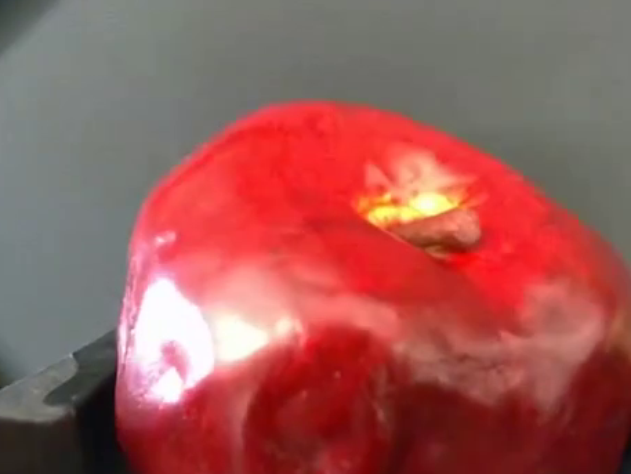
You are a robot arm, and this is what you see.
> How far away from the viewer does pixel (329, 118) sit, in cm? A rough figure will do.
I'd estimate 7 cm.
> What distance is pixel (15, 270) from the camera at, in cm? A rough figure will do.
I'd say 15 cm.
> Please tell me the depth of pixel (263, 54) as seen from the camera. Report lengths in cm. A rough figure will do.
Roughly 13 cm.
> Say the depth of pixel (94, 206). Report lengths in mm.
142 mm or so.
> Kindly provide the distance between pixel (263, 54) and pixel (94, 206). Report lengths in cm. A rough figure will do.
They're about 7 cm apart.
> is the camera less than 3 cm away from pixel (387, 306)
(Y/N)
N
